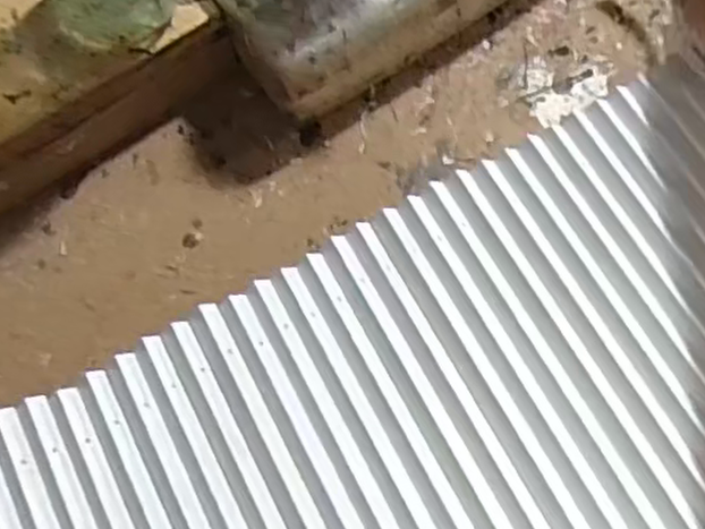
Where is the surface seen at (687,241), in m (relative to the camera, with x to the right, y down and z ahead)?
(0.194, -0.013, 0.479)

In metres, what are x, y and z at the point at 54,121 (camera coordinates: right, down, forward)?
(-0.191, -0.092, 0.561)

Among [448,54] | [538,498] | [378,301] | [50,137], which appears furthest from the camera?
[448,54]

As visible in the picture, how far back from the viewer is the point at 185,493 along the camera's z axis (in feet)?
1.479

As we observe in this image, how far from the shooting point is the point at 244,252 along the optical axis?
59.8 centimetres

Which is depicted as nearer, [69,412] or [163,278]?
[69,412]

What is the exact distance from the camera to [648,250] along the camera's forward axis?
0.480 meters

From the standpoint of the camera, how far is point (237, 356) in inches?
18.79

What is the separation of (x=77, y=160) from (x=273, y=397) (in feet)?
0.799

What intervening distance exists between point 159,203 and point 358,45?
0.178 m

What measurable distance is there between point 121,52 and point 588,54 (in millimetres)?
338

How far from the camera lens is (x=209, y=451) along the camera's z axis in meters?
0.461

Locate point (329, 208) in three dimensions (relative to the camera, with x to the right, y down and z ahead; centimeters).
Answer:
(-1.6, -4.0, 60.5)

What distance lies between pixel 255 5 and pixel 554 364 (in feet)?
0.966

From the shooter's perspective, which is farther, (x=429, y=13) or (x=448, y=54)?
(x=448, y=54)

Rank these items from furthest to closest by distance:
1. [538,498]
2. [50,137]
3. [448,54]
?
1. [448,54]
2. [50,137]
3. [538,498]

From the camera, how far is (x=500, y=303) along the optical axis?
478mm

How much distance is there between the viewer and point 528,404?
1.496ft

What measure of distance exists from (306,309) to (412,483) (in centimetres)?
11.3

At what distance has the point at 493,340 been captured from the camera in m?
0.470

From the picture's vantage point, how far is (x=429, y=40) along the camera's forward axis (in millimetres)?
617

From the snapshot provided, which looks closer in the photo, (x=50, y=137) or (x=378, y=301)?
(x=378, y=301)
